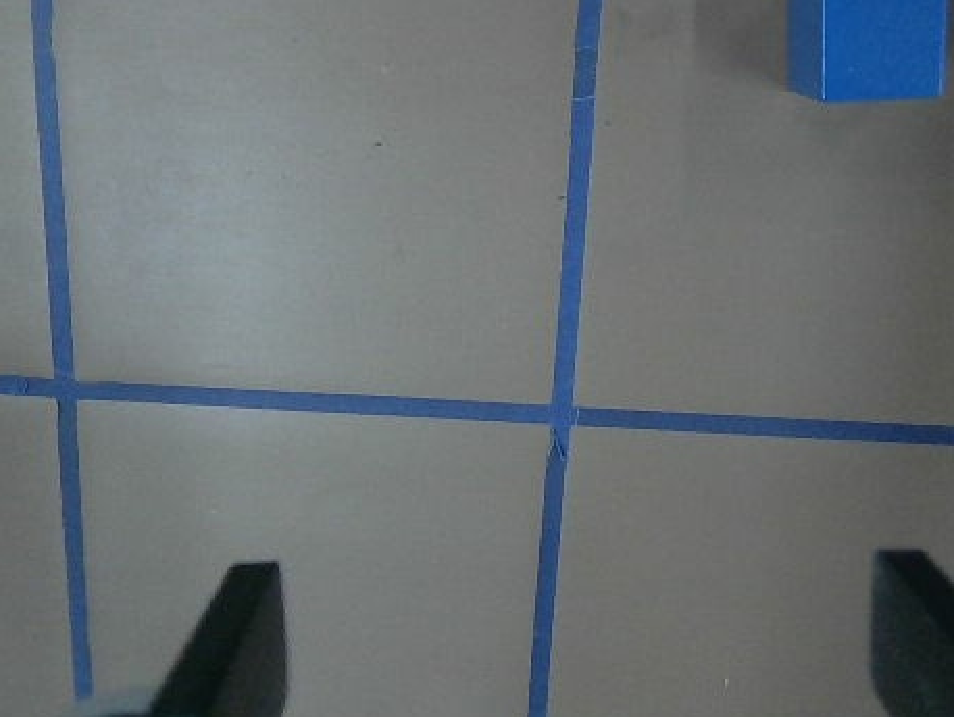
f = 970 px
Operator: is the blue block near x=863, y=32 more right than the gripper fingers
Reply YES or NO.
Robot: YES
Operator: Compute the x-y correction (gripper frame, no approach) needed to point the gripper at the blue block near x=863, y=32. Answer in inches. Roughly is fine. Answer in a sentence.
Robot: To center the blue block near x=863, y=32 on the tool axis, the gripper moves 5 in right and 4 in up.
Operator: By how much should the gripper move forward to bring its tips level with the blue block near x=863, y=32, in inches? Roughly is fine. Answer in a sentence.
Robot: To be level with the blue block near x=863, y=32, the gripper must still advance 9 in.
